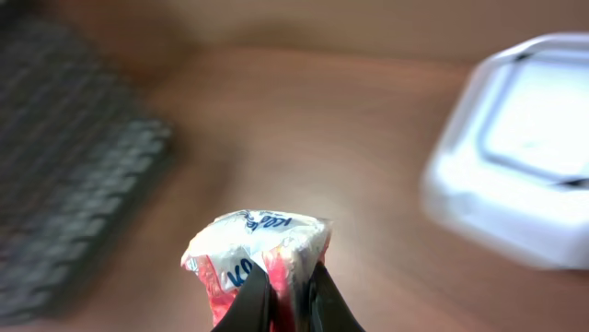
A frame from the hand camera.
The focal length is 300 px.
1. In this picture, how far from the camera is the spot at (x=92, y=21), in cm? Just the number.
61.4
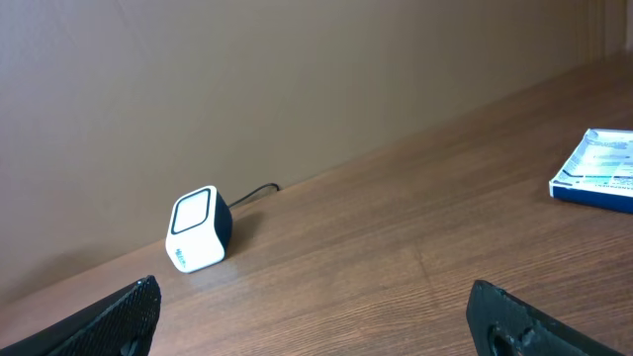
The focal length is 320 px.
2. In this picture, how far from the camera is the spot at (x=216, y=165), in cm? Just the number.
63.1
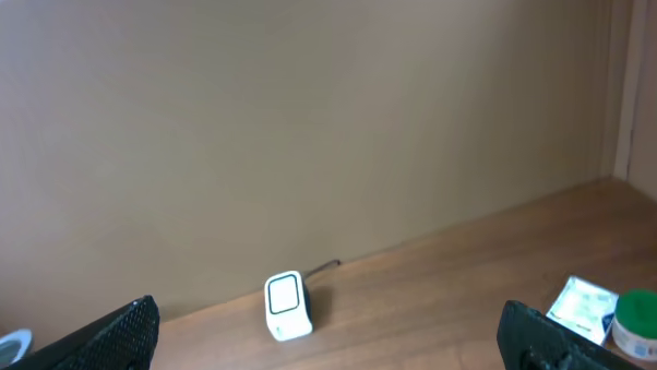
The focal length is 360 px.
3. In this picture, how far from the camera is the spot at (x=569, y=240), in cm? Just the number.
71.9
